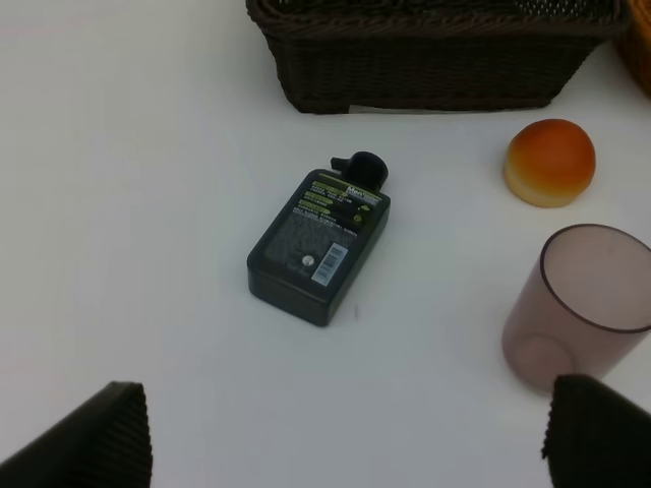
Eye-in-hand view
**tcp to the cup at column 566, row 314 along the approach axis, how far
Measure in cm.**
Something like 17.6 centimeters.

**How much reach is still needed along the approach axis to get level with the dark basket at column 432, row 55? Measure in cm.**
It's 39.4 centimeters.

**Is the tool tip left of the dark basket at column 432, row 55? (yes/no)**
yes

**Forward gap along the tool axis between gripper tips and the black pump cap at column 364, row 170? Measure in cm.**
Estimated 34.3 centimeters.

